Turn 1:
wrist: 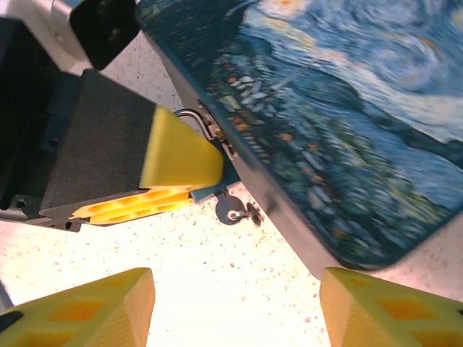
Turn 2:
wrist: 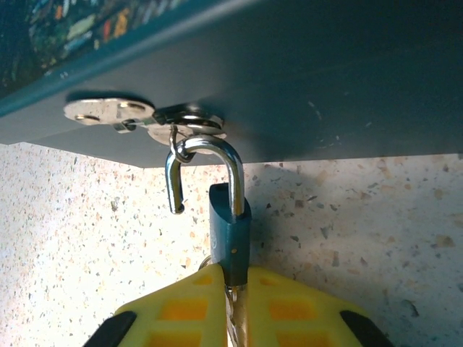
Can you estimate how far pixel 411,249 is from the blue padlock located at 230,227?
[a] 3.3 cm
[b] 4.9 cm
b
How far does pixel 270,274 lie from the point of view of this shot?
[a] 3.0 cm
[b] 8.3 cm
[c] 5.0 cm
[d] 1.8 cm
b
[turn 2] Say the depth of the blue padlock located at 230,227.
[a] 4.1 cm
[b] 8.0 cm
b
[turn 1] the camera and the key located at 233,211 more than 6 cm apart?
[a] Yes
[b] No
a
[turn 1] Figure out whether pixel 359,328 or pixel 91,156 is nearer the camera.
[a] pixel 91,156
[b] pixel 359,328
b
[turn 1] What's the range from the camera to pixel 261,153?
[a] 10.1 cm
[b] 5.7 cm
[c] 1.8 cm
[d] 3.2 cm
a
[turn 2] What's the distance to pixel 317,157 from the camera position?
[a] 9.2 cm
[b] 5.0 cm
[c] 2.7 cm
a
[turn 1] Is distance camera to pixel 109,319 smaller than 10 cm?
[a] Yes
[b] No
a
